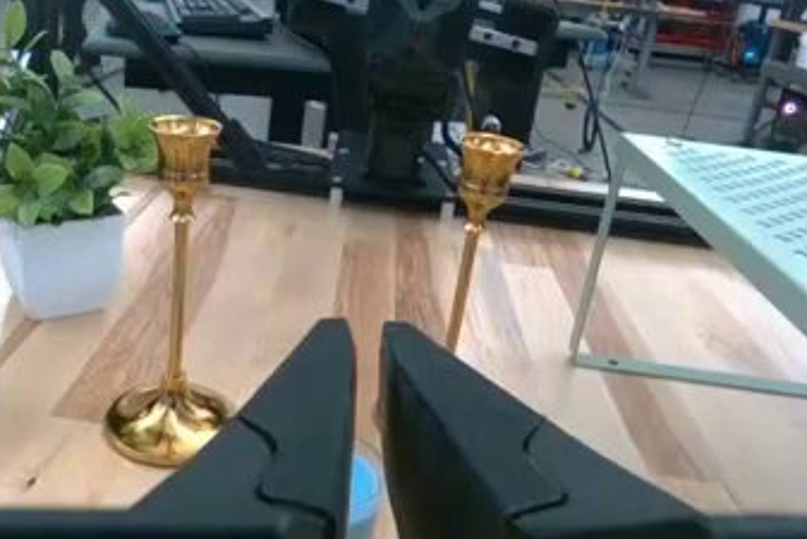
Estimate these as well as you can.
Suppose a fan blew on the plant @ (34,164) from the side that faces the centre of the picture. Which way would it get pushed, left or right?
Left
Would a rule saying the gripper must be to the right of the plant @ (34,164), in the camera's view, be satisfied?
Yes
